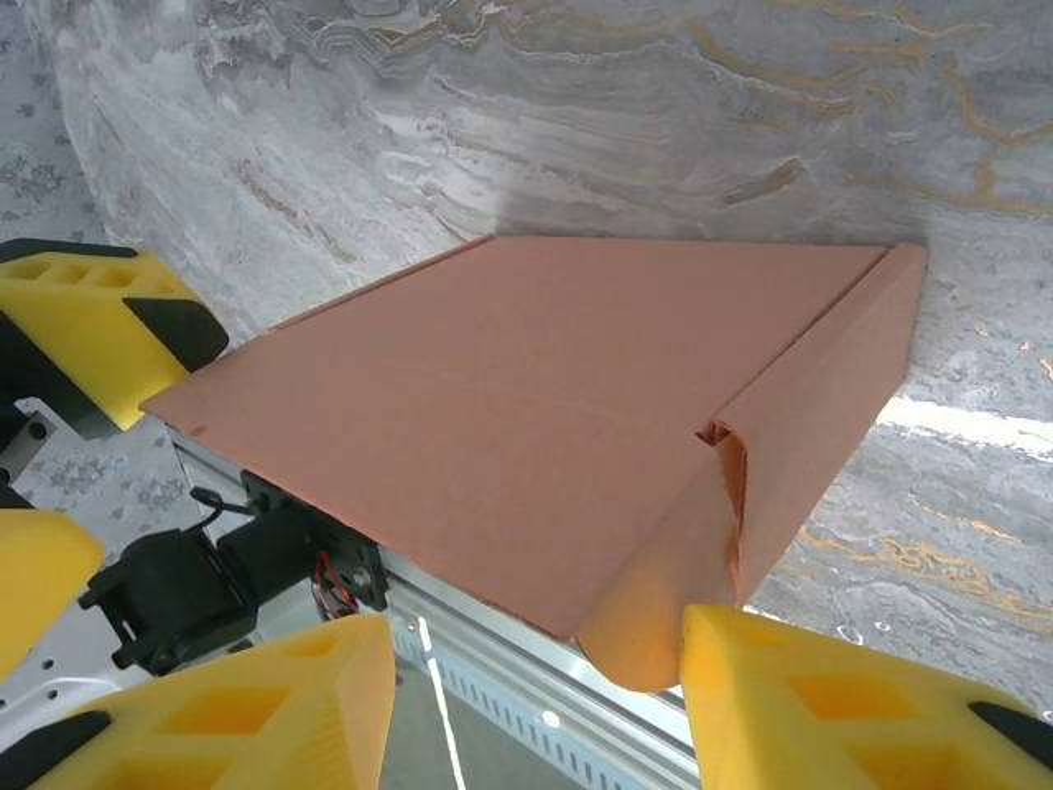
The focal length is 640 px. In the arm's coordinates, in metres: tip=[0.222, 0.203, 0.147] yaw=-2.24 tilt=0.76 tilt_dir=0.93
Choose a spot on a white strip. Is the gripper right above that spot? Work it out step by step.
White strip: pixel (1029, 436)
Spot straight below the gripper: (860, 358)
Error right in the picture ~ 0.042 m
Error up in the picture ~ -0.010 m
Picture right, in the arm's axes = (cos(yaw), sin(yaw)) = (cos(-2.24), sin(-2.24)) = (-0.620, -0.784)
Picture up, in the arm's axes = (-sin(yaw), cos(yaw)) = (0.784, -0.620)
Move = error right * picture right + error up * picture up = 0.042 * (-0.620, -0.784) + (-0.010) * (0.784, -0.620) = (-0.034, -0.027) m
Target = tip + move = (0.222, 0.203) + (-0.034, -0.027) = (0.188, 0.176) m
Length of the move = sqrt((-0.034)**2 + (-0.027)**2) = 0.043 m
Lined up (within 0.02 m)? 0.043 >= 0.02, so no
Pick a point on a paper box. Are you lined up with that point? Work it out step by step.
Paper box: pixel (594, 428)
Spot straight below the gripper: (860, 358)
Error right in the picture ~ -0.013 m
Error up in the picture ~ 0.018 m, after correcting for the viewing angle (in raw pixels, the point is below the landing spot)
Picture right, in the arm's axes = (cos(yaw), sin(yaw)) = (cos(-2.24), sin(-2.24)) = (-0.620, -0.784)
Picture up, in the arm's axes = (-sin(yaw), cos(yaw)) = (0.784, -0.620)
Move = error right * picture right + error up * picture up = -0.013 * (-0.620, -0.784) + 0.018 * (0.784, -0.620) = (0.022, -0.001) m
Target = tip + move = (0.222, 0.203) + (0.022, -0.001) = (0.244, 0.202) m
Length of the move = sqrt(0.022**2 + (-0.001)**2) = 0.022 m
Lined up (within 0.02 m)? 0.022 >= 0.02, so no
